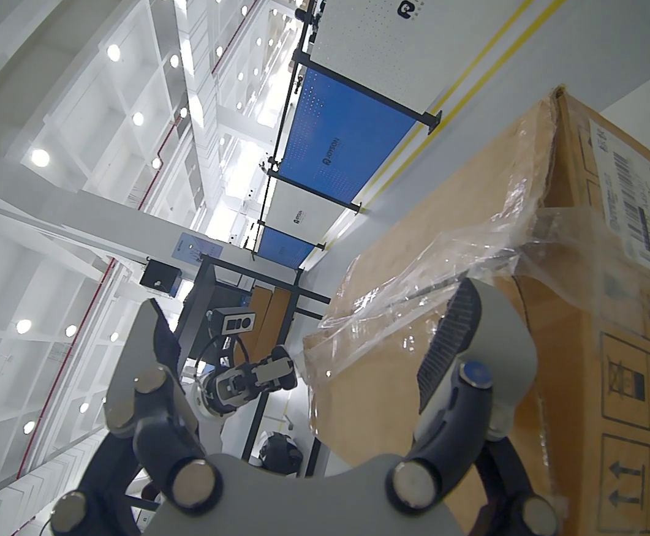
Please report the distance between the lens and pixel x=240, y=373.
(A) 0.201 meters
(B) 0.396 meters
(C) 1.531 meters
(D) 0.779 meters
(B)
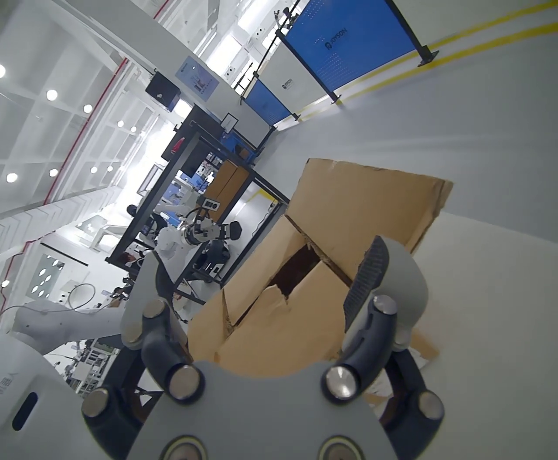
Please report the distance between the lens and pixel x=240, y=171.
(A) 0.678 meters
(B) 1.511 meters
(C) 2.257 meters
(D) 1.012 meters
(D)
